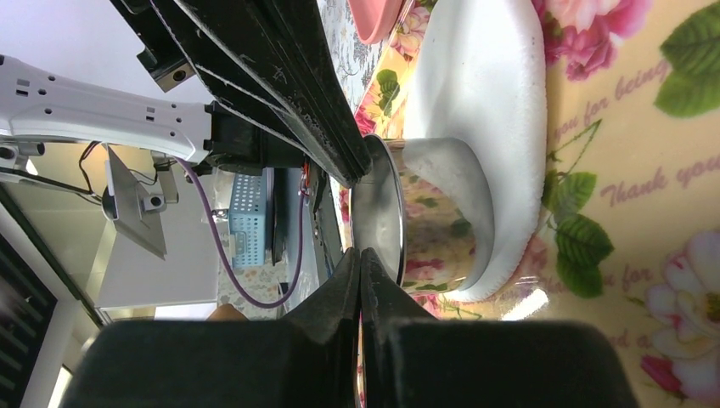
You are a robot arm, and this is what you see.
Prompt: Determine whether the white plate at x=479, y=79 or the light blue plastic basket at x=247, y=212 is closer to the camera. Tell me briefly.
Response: the white plate

